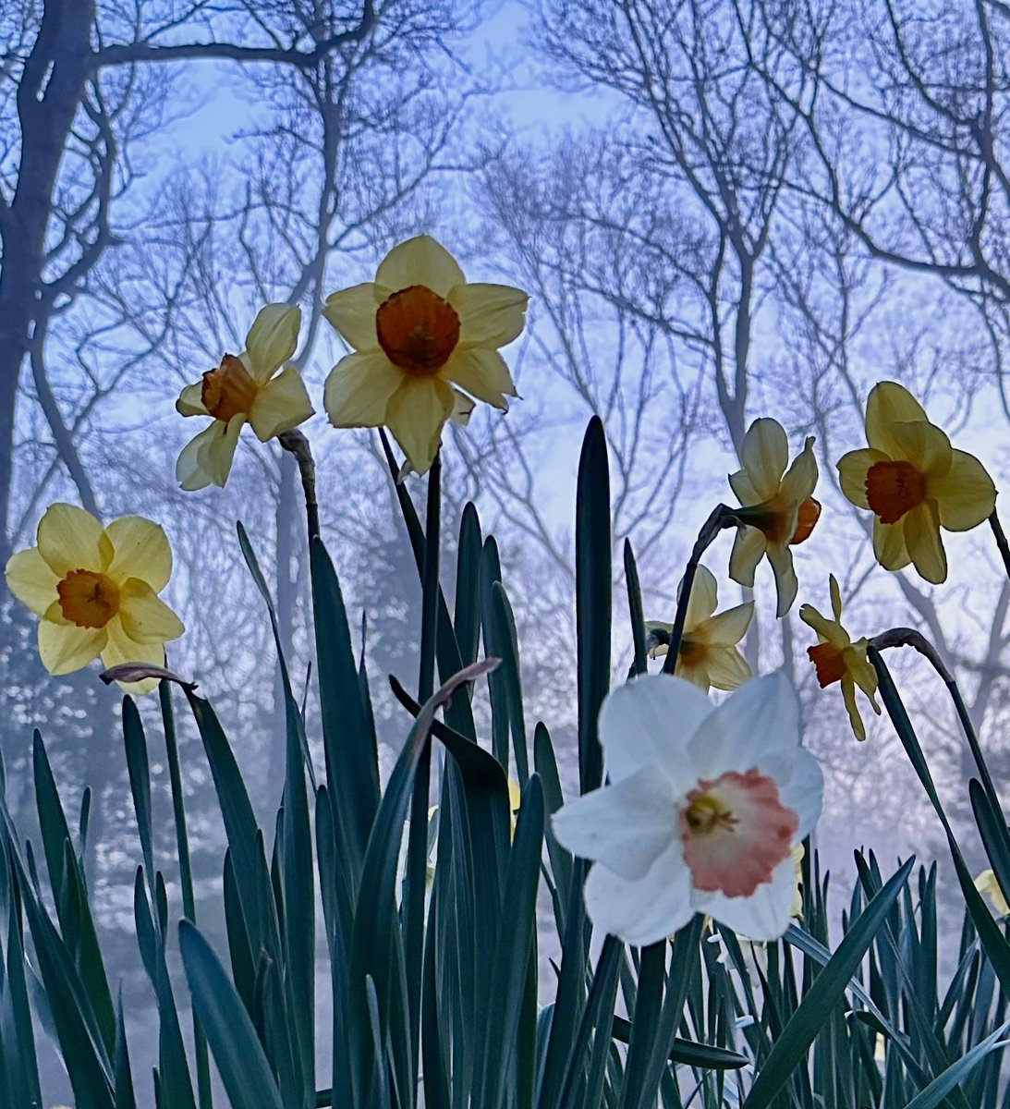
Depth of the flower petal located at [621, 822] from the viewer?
50.1 cm

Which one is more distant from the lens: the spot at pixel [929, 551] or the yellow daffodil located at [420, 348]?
the spot at pixel [929, 551]

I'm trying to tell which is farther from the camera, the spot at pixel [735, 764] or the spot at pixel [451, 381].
the spot at pixel [451, 381]

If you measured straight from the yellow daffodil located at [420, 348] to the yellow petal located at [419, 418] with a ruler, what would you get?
2.8 cm

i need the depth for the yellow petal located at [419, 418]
64.5 cm

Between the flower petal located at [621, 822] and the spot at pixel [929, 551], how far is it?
35.3 cm

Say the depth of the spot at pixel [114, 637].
81.9 cm

